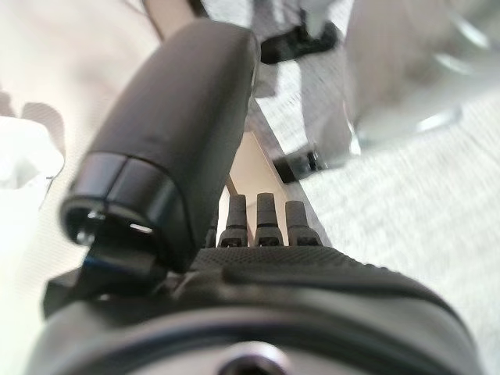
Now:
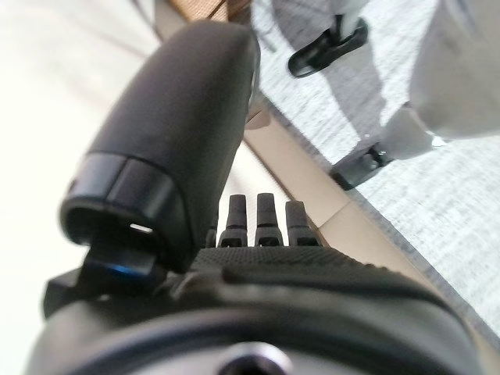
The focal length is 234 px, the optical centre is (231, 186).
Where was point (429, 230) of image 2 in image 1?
[355, 242]
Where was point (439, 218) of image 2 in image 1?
[367, 234]
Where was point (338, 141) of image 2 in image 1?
[299, 139]
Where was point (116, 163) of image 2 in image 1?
on the gripper
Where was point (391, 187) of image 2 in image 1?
[333, 196]
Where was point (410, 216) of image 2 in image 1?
[343, 226]
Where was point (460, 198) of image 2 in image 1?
[391, 220]
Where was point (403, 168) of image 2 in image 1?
[348, 179]
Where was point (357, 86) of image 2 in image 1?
[330, 89]
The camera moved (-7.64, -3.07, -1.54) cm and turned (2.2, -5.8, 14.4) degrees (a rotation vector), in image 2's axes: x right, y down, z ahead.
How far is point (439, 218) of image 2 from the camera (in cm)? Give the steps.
In image 1: (367, 234)
Lens distortion: small
Corrected for the turn = (367, 234) rotated by (-2.2, 5.8, -14.4) degrees = (411, 206)
Disparity in x = 411 − 439 = -28 px
Pixels from centre = 411 − 231 = 180 px
Depth = (focal length × move right − pixels from centre × move ahead) ÷ disparity = (234 × (-7.64) − 180 × (-1.54)) ÷ (-28) = (-1787.76 − (-277.2)) ÷ (-28) = -1510.56 ÷ (-28) = 53.9 cm
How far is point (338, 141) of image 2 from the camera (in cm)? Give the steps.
In image 1: (299, 139)
Lens distortion: small
Corrected for the turn = (299, 139) rotated by (-2.2, 5.8, -14.4) degrees = (311, 128)
Disparity in x = 311 − 338 = -27 px
Pixels from centre = 311 − 231 = 80 px
Depth = (focal length × move right − pixels from centre × move ahead) ÷ disparity = (234 × (-7.64) − 80 × (-1.54)) ÷ (-27) = (-1787.76 − (-123.2)) ÷ (-27) = -1664.56 ÷ (-27) = 61.7 cm
